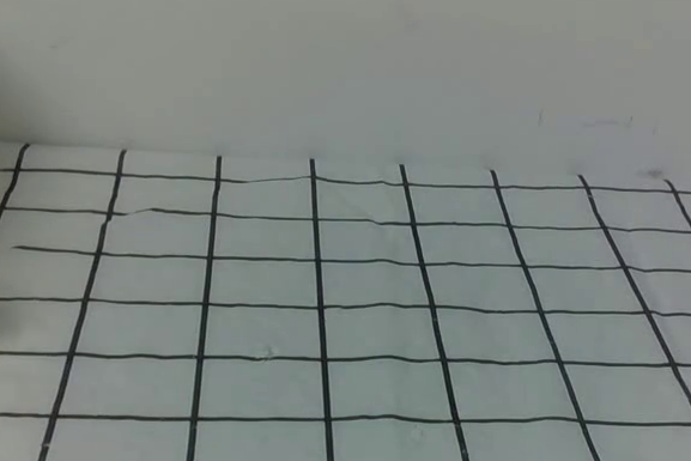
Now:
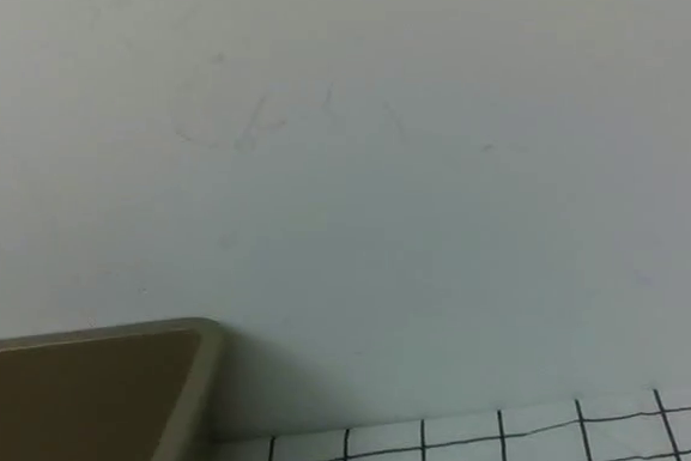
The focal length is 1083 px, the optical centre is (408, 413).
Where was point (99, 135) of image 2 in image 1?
out of view
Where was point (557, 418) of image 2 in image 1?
[286, 172]
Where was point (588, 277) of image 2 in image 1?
[347, 3]
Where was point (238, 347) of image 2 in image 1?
out of view
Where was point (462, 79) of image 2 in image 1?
out of view
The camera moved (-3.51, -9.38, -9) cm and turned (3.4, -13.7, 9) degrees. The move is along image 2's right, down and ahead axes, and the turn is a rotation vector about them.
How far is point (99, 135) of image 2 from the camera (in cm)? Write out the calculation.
Same point in image 1: out of view, so can't triangulate
Depth ≈ 60.3 cm
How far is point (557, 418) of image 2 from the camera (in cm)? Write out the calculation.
Same point in image 1: (286, 172)
Lens distortion: small
With the camera's turn undone = (286, 172) rotated by (-3.4, 13.7, -9) degrees = (514, 241)
Parallax in y = 241 - 418 = -177 px
Pixels from centre = 241 - 413 = -172 px
Depth = (focal length × move down - pixels from centre × move ahead) / parallax = (1083 × (-9.38) - (-172) × (-9)) / (-177) = (-10158.54 - 1548) / (-177) = -11706.54 / (-177) = 66.1 cm
